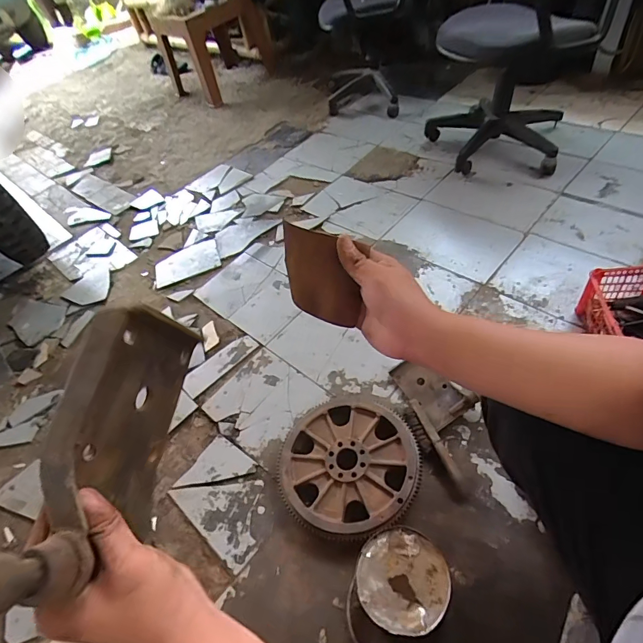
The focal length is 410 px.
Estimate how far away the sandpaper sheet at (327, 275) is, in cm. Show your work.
Endpoints: (283, 221), (358, 327)
Physical size ≈ 14.2 cm
Size in the image = √((358 − 283)² + (327 − 221)²) = 130 px
Depth = focal length × physical size / size in the image = 410 × 14.2 / 130 = 44.8 cm
